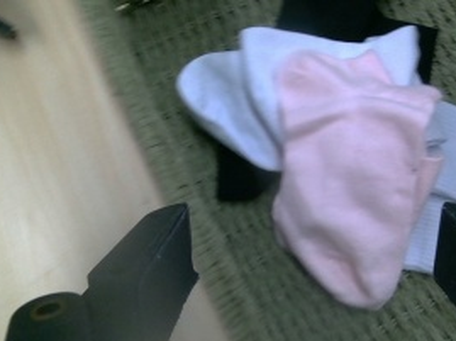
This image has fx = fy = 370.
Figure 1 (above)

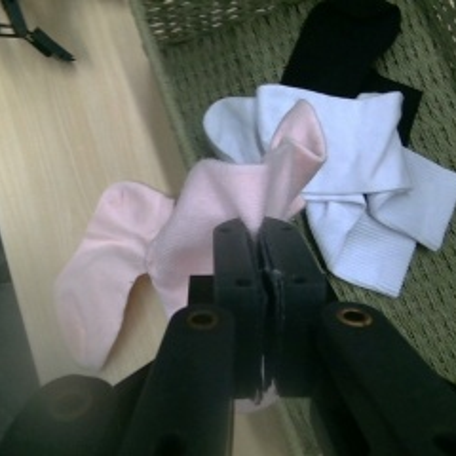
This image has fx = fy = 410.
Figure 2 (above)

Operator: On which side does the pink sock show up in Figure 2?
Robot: Left
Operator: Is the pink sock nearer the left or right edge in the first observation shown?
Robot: Right
